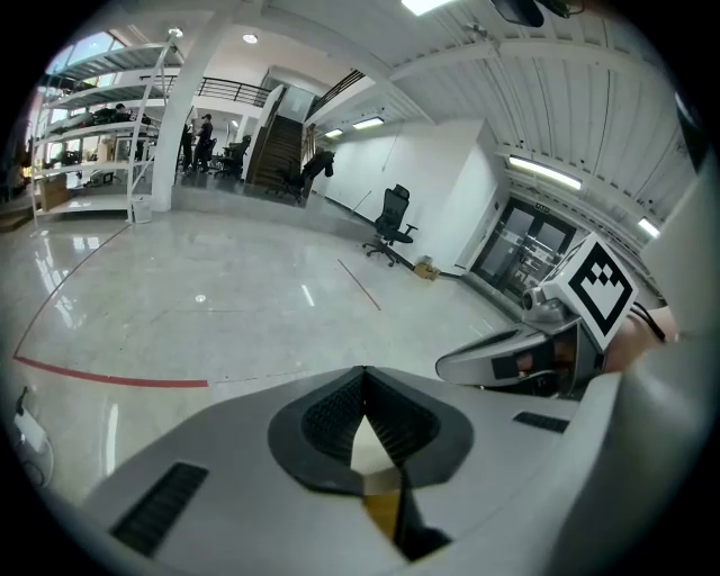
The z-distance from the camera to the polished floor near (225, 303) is 78.9 cm.
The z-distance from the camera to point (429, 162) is 244.7 cm.
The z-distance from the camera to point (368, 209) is 372.3 cm.
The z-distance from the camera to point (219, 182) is 218.9 cm.
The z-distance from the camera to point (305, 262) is 155.9 cm.
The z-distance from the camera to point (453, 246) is 304.5 cm.
